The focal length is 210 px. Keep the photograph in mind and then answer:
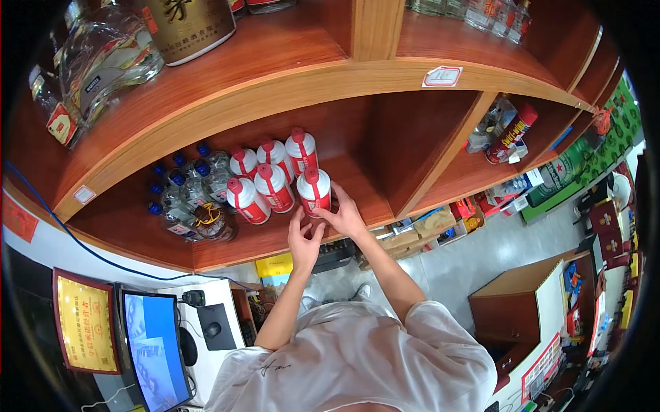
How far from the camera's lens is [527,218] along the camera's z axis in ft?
4.998

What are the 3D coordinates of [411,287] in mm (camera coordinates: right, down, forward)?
(179, 180, 404)

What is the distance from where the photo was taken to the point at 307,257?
1.551 feet

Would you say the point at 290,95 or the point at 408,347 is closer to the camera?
the point at 290,95

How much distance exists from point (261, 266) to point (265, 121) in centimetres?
100.8

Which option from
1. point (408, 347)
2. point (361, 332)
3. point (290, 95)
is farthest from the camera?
point (361, 332)

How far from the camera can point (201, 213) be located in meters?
0.436

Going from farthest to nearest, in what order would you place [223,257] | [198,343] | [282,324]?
[198,343]
[223,257]
[282,324]

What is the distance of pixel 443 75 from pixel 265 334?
520 millimetres

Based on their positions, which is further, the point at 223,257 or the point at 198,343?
the point at 198,343

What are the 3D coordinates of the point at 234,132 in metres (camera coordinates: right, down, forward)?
(-0.210, -0.160, 0.428)

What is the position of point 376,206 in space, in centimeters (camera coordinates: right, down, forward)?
(13.8, 0.9, 59.5)

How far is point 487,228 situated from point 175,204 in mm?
2150

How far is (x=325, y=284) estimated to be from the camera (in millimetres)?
1541

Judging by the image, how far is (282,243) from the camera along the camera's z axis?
58.4 cm

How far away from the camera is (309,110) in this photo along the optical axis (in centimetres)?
50.7

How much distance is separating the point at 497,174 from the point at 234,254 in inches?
37.80

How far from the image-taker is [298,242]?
1.571 feet

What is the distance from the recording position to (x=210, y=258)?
0.539 meters

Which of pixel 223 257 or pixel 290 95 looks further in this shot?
pixel 223 257

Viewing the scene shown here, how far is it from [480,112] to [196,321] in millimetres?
1076

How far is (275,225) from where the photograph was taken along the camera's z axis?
587 mm

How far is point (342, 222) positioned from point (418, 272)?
1362mm
